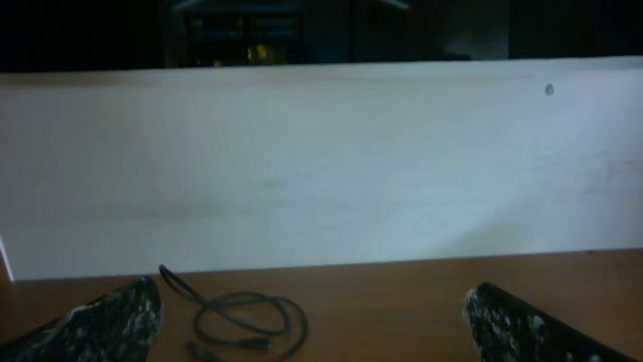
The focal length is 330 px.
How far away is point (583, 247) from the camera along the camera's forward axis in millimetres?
693

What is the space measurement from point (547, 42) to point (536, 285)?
471 millimetres

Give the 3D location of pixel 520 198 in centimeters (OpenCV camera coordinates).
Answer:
(40.3, 3.4, 65.7)

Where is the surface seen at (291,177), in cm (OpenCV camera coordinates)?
(-5.8, -0.8, 62.2)

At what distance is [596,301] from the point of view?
52.2 cm

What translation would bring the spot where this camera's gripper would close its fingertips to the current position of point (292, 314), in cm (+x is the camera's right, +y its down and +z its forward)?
(-4.5, 17.5, 41.7)

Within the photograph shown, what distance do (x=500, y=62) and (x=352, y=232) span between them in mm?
424

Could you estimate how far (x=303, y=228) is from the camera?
0.65m

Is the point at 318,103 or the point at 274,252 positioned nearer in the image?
the point at 318,103

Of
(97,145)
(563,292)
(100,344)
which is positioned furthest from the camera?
(97,145)

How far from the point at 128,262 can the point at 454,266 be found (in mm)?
646

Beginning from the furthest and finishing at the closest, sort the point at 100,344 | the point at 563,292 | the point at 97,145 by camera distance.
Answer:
the point at 97,145
the point at 563,292
the point at 100,344

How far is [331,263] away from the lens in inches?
26.24

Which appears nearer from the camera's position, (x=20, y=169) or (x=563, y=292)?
(x=563, y=292)

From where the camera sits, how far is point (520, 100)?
0.61 metres

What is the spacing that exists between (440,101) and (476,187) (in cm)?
18.8

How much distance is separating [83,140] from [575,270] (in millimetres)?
947

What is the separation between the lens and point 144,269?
2.117 feet

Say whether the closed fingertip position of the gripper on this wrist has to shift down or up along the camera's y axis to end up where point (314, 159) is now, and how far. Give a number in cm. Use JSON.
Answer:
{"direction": "up", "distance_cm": 7.6}

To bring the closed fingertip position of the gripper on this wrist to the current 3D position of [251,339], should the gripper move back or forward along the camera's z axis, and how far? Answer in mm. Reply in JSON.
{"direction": "forward", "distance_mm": 361}

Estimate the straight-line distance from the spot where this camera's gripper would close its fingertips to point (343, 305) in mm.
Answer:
469

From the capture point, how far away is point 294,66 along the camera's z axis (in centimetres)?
58.0

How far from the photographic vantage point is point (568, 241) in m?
0.69

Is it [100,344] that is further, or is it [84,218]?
[84,218]

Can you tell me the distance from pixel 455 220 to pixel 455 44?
0.35m

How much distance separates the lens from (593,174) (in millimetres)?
654

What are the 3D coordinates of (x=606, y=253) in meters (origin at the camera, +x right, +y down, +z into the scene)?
(0.599, 0.152, 0.680)
